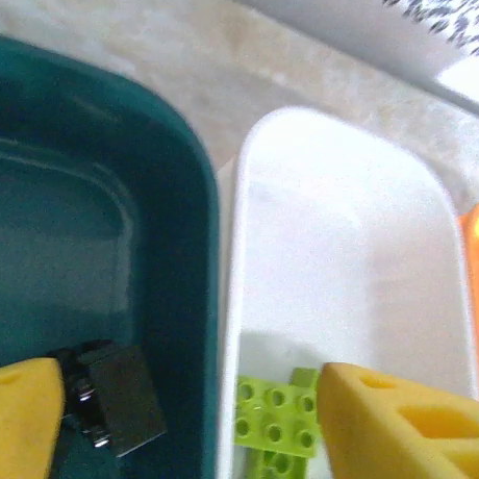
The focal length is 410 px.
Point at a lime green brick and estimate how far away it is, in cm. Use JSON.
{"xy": [277, 413], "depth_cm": 20.0}
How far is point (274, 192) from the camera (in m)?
0.268
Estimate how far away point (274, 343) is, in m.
0.245
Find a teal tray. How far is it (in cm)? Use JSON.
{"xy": [39, 198], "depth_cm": 20.2}
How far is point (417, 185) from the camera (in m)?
0.253
